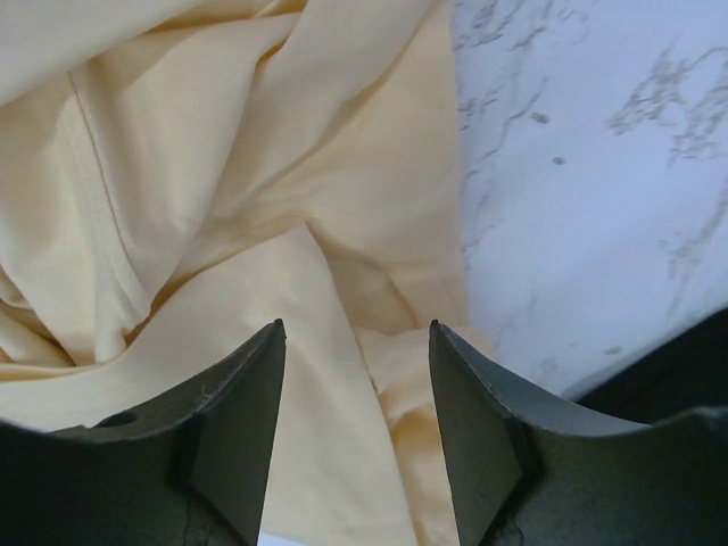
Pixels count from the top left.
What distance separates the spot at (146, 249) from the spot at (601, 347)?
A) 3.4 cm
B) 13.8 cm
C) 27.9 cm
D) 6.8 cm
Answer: C) 27.9 cm
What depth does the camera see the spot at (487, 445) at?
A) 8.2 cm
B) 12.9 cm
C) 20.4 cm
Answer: A) 8.2 cm
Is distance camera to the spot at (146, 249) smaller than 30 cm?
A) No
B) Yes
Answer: B) Yes
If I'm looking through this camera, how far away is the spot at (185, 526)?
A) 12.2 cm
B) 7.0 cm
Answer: B) 7.0 cm
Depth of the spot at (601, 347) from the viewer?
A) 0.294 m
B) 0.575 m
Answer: A) 0.294 m
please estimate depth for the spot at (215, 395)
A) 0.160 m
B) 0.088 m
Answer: B) 0.088 m
